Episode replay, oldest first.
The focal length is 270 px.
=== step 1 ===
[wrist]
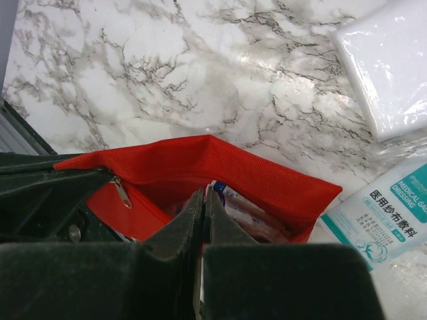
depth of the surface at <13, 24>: 0.519 m
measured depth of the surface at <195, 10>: 0.298 m
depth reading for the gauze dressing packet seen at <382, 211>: 0.216 m
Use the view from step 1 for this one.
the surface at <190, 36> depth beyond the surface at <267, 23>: 0.046 m
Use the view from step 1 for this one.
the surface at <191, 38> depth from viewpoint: 0.303 m
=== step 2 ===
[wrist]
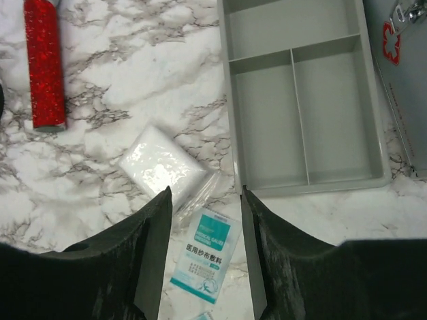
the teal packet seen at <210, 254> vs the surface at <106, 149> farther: the surface at <106, 149>
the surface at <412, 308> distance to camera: 0.029 m
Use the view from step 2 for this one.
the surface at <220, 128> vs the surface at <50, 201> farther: the surface at <50, 201>
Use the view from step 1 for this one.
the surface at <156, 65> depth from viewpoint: 0.332 m
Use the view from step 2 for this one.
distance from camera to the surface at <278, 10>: 0.314 m
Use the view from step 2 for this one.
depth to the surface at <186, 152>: 0.329 m
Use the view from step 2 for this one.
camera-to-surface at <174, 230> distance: 0.325 m
